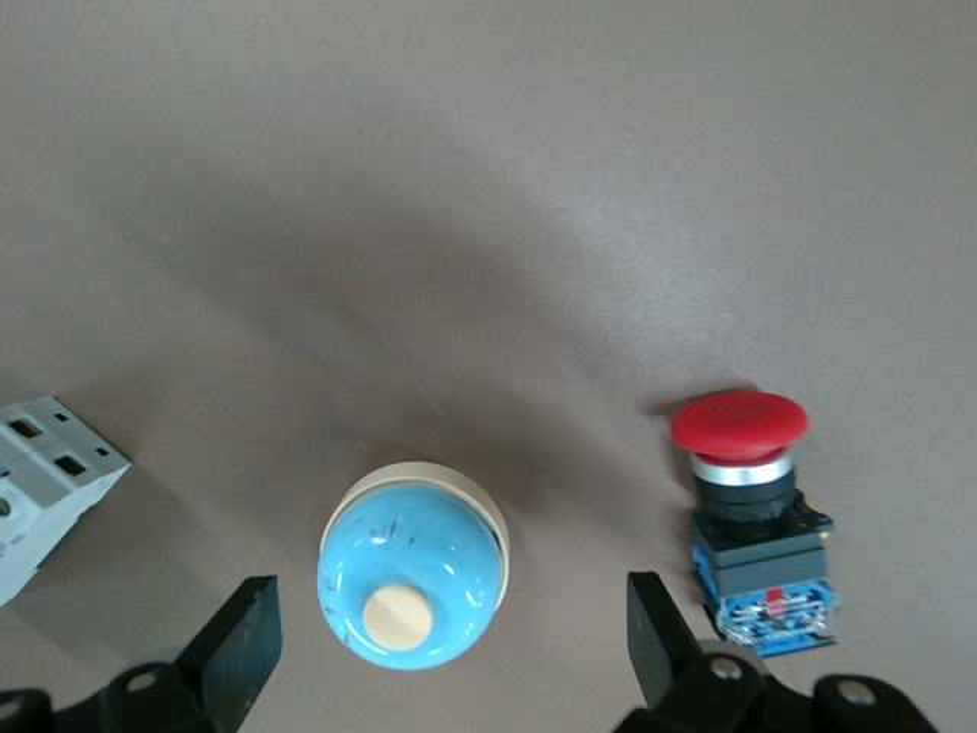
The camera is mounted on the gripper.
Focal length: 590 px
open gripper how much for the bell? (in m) 0.058m
